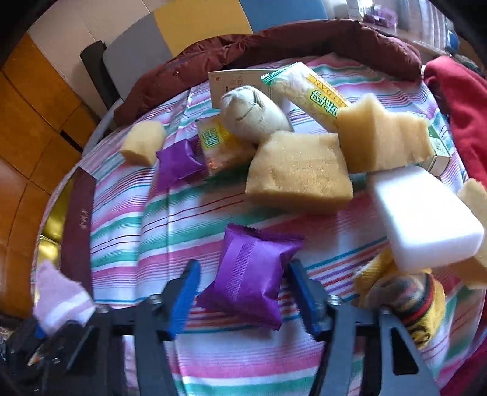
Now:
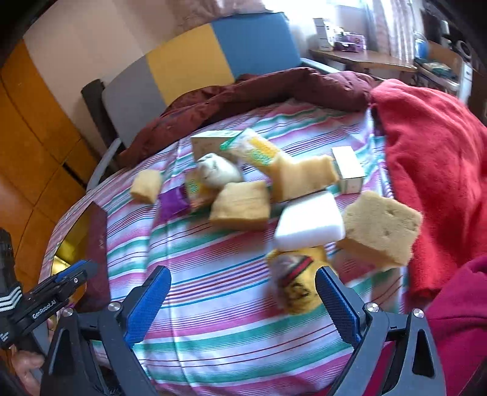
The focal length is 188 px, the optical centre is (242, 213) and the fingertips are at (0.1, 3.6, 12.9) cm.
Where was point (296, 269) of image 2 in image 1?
[424, 304]
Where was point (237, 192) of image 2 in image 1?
[295, 148]
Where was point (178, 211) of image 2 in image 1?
[186, 174]
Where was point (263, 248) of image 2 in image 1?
[333, 245]
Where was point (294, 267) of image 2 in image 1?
[421, 299]
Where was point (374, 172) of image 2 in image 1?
[452, 155]
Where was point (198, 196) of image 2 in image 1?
[221, 152]
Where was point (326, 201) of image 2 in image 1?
[435, 184]
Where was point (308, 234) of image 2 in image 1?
[446, 246]
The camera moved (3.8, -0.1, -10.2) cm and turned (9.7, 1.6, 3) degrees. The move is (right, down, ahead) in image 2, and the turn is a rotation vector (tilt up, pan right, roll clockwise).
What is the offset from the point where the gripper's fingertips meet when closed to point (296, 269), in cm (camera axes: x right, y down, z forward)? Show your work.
Same point in image 1: (424, 304)
Lens distortion: too large to triangulate
Depth ≈ 14.4 cm
Right of the camera ≈ 4.4 cm
Down from the camera ≈ 4.6 cm
From the fingertips = (right, down, depth) - fingertips = (4.4, 4.6, 14.4) - (0.1, 3.6, 12.9) = (4.3, 1.0, 1.5) cm
Between the fingers? maybe
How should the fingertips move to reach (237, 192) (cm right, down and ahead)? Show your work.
Same point in image 1: (295, 148)
Lens distortion: small
With the camera's turn undone = (295, 148) rotated by (-9.7, -1.6, -3) degrees = (285, 180)
Disparity in x = 285 - 237 = 48 px
Pixels from centre = 285 - 242 = 43 px
Depth = (focal length × move right - pixels from centre × move ahead) / disparity = (188 × 3.8 - 43 × (-10.2)) / 48 = (714.4 - (-438.6)) / 48 = 1153 / 48 = 24.0 cm
Right of the camera = (x - centre x) × depth / focal length = (237 - 242) × 24.0 / 188 = -0.6 cm
Down from the camera = (y - centre y) × depth / focal length = (192 - 213) × 24.0 / 188 = -2.7 cm
From the fingertips = (right, down, depth) - fingertips = (-0.6, -2.7, 24.0) - (0.1, 3.6, 12.9) = (-0.7, -6.3, 11.1) cm
Between the fingers? no
